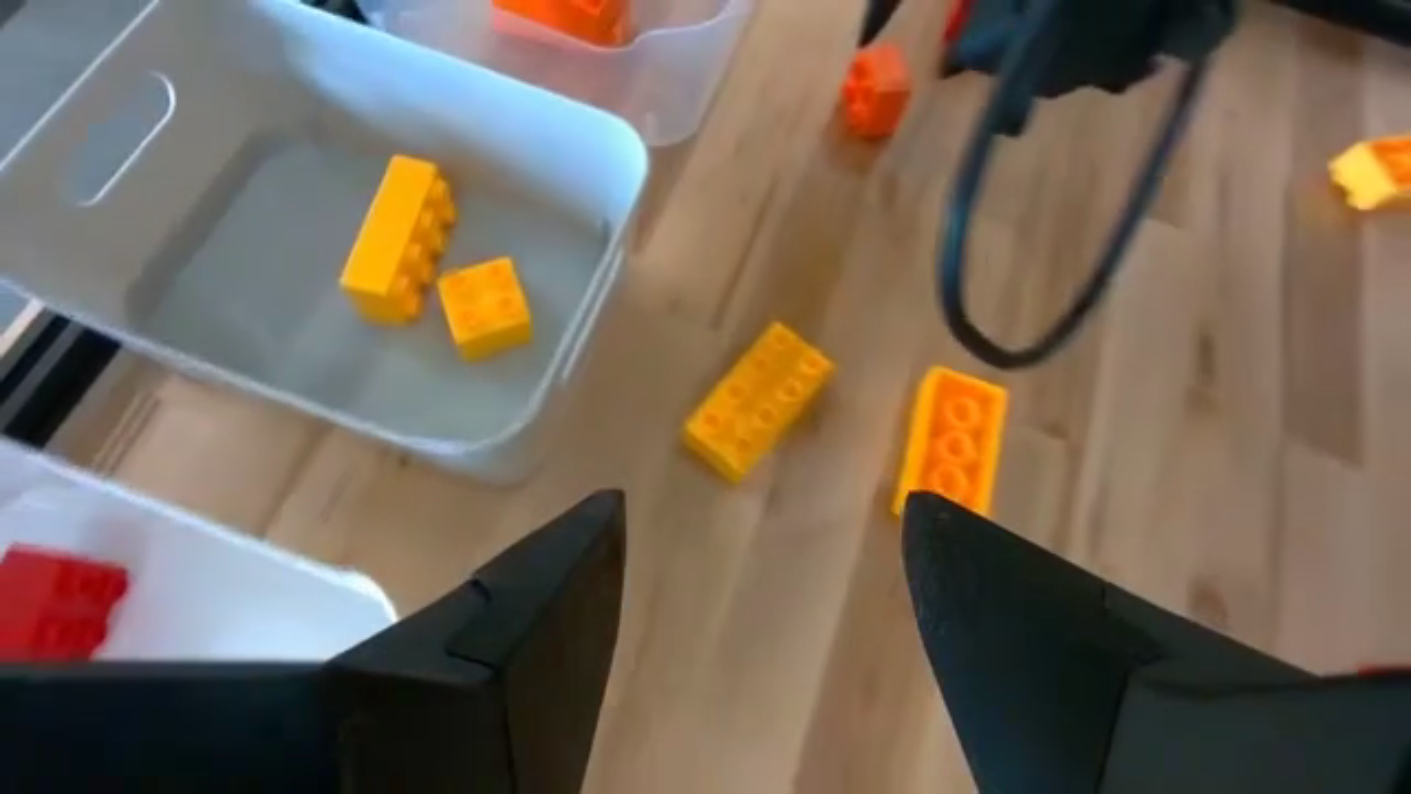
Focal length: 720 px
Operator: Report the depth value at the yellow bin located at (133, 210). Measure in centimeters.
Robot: 27.5 centimeters.
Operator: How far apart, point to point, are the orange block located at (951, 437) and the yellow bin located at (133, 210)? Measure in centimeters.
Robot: 33.7 centimeters.
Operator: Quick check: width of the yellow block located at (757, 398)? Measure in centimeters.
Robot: 3.5 centimeters.
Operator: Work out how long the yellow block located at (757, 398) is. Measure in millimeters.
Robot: 66 millimeters.
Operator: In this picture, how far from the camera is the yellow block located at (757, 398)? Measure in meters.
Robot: 0.294 meters.
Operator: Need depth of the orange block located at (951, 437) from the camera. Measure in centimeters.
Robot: 29.6 centimeters.
